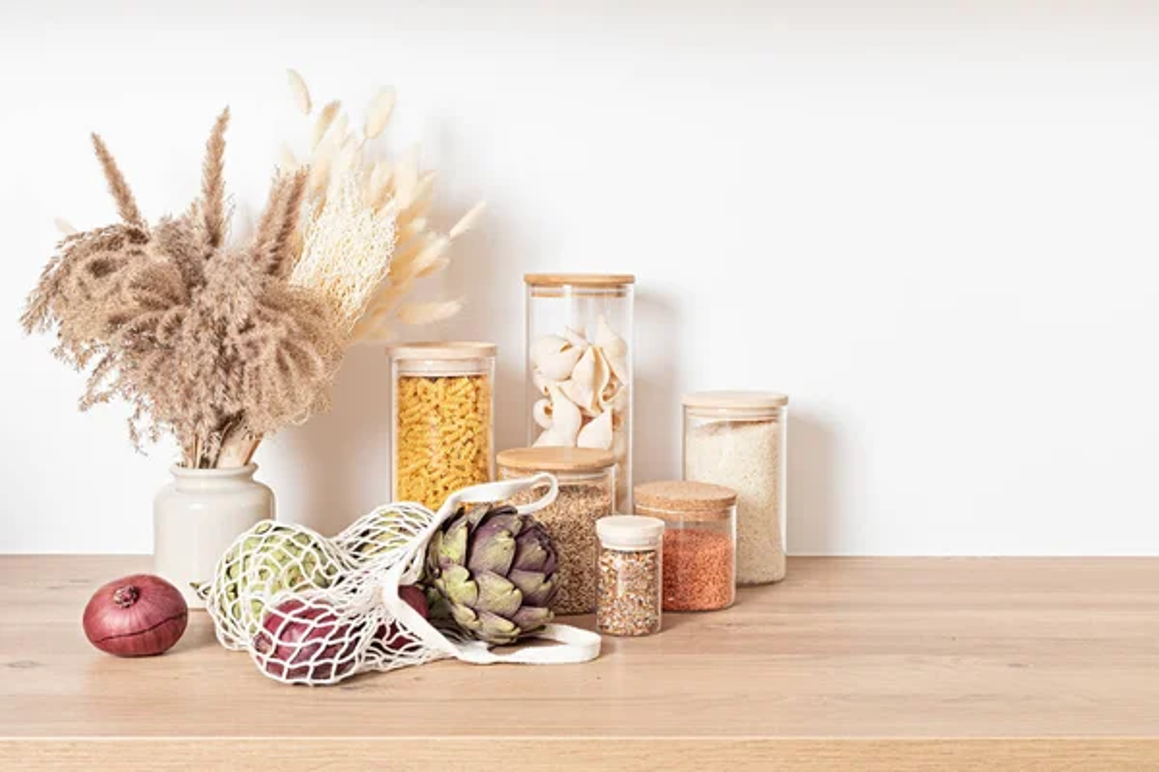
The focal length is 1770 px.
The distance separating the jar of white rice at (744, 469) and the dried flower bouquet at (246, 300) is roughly 0.46 metres.
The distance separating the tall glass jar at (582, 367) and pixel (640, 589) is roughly 0.25 metres.
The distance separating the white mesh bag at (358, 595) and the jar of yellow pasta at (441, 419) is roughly 0.25 metres.
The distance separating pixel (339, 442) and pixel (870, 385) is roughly 0.51 metres.
